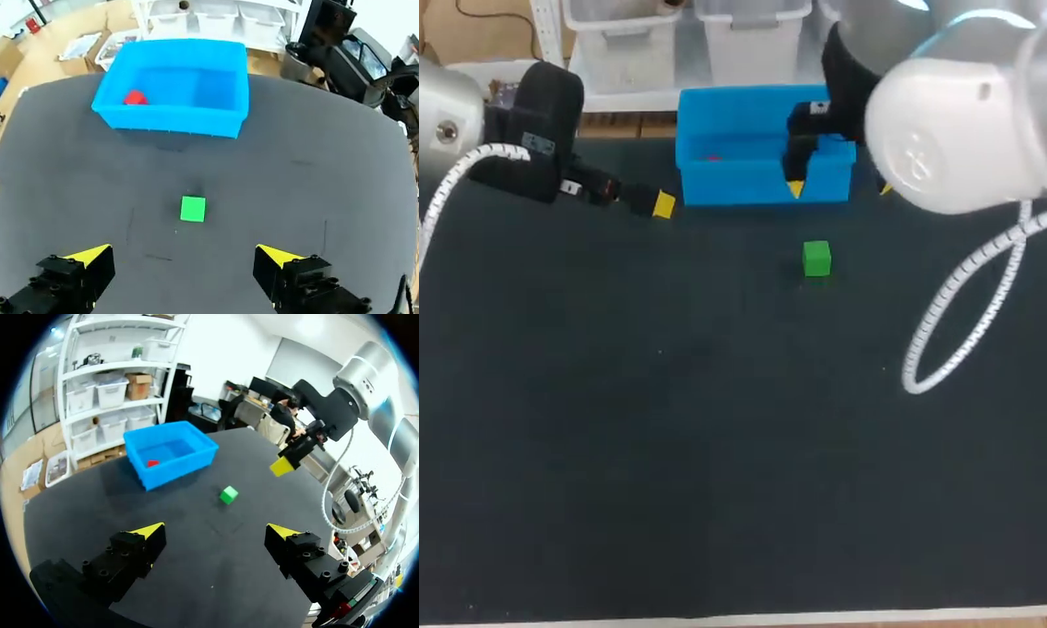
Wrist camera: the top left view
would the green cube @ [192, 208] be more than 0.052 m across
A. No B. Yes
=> A.
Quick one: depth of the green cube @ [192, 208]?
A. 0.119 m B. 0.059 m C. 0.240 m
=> C.
